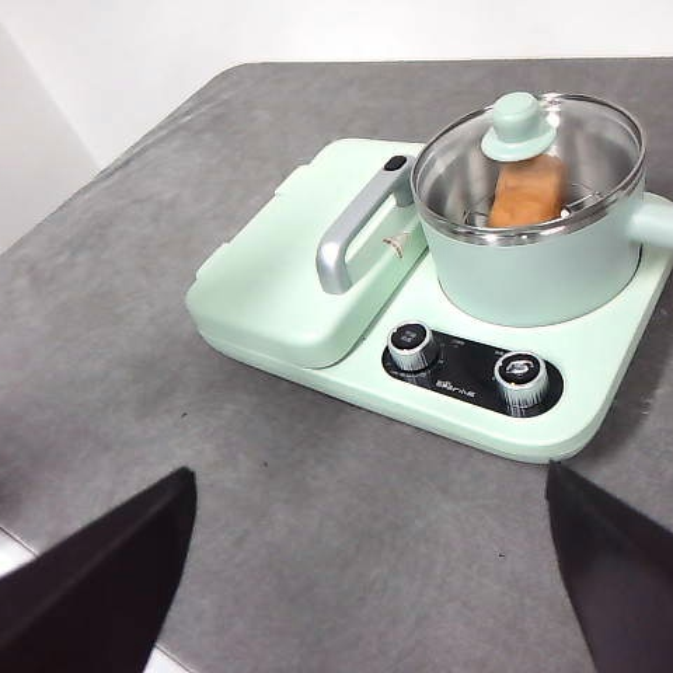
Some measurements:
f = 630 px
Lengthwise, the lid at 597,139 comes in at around 16 centimetres.
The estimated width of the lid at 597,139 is 10 centimetres.
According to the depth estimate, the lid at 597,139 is 44 centimetres from the camera.
